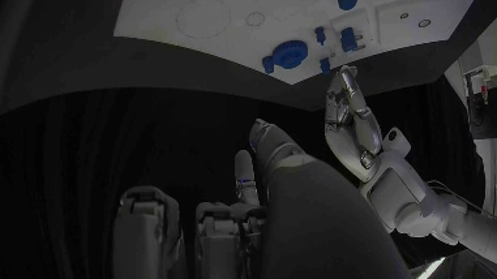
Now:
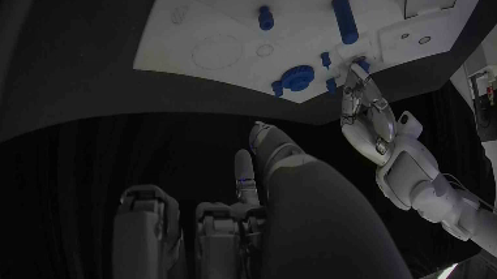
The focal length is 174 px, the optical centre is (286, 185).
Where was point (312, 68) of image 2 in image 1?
[305, 44]
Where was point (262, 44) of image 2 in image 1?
[252, 12]
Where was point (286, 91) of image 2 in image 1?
[277, 69]
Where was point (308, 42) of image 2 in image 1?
[302, 13]
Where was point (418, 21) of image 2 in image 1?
[418, 1]
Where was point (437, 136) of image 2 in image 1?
[429, 129]
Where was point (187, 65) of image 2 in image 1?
[171, 33]
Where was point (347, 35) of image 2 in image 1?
[345, 0]
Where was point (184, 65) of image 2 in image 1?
[168, 33]
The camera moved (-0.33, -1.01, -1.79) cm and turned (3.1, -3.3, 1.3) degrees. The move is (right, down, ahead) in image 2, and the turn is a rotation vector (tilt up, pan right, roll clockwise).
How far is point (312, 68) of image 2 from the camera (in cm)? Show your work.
Match in image 1: (305, 44)
Lens distortion: too large to triangulate
Depth ≈ 28.0 cm
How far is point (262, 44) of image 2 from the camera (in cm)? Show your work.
Match in image 1: (252, 12)
Lens distortion: too large to triangulate
Depth ≈ 19.4 cm
